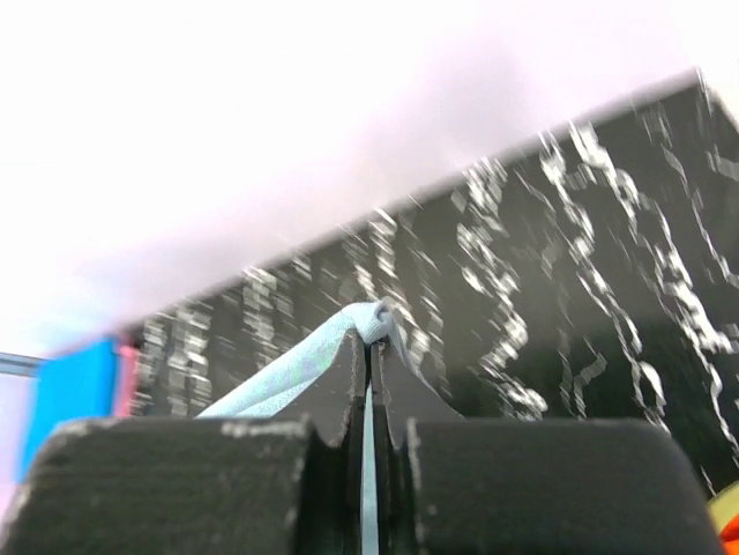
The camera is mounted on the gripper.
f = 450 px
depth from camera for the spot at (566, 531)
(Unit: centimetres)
about 2.9 cm
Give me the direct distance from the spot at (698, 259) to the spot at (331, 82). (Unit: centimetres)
about 36.8 cm
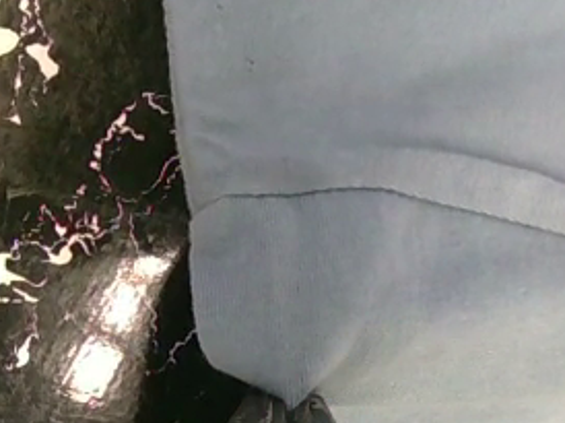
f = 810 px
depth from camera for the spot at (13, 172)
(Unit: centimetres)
about 18.3 cm
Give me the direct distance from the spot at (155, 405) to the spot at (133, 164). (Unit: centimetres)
about 6.4 cm
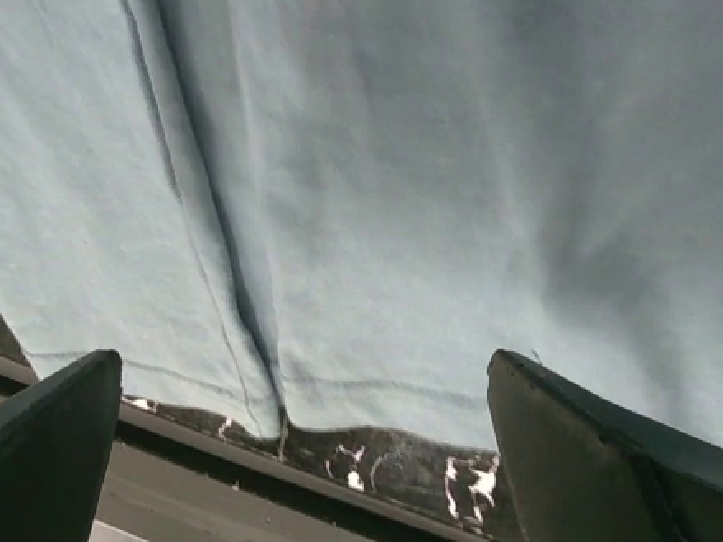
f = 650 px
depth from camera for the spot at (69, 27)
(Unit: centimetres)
about 15.6 cm
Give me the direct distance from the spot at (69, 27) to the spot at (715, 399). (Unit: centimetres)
about 19.5 cm
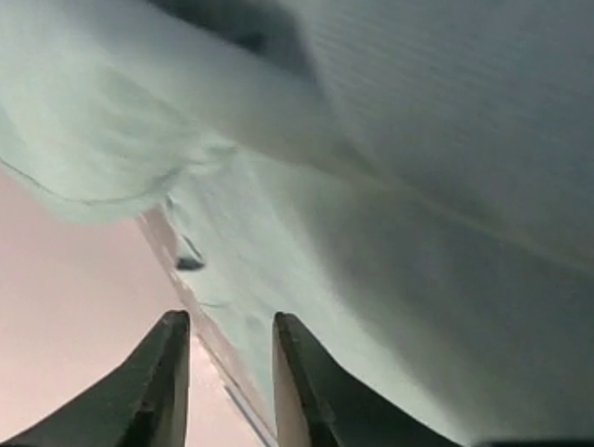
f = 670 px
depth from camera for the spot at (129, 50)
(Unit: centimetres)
about 11.8 cm
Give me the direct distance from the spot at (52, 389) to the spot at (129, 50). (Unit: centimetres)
about 64.9 cm
